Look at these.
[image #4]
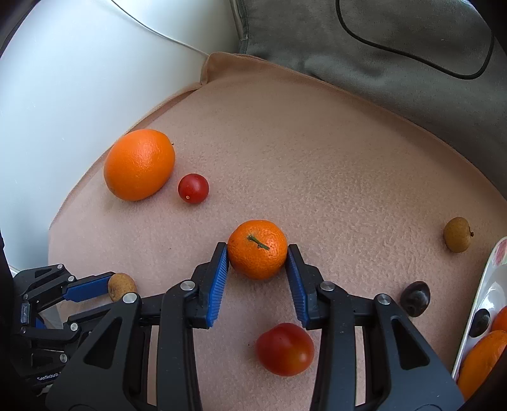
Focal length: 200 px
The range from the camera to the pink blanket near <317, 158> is 6.4 in.
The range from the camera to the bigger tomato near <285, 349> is 2.9 in.
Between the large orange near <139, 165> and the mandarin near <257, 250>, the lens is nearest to the mandarin.
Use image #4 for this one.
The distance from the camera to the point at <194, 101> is 9.8 in.
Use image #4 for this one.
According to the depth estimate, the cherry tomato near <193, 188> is 5.7 in from the camera.
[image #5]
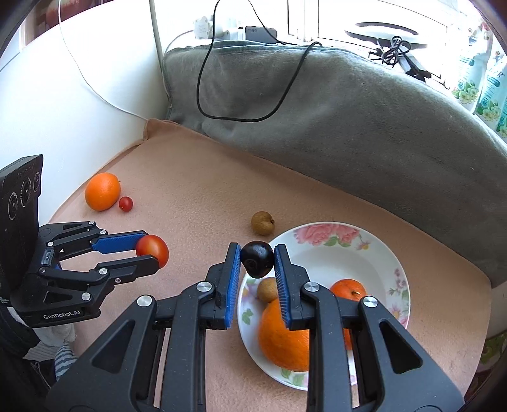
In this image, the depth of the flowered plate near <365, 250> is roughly 7.5 in.
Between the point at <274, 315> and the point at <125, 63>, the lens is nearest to the point at <274, 315>.
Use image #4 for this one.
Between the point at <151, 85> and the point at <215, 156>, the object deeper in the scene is the point at <151, 85>.
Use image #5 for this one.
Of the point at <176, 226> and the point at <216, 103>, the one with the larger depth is the point at <216, 103>.
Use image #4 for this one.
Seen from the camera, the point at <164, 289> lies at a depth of 4.8 in.
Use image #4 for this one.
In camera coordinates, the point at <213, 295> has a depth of 2.9 in.
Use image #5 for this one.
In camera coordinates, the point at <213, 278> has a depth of 3.5 in.
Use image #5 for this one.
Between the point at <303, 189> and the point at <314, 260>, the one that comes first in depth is the point at <314, 260>.
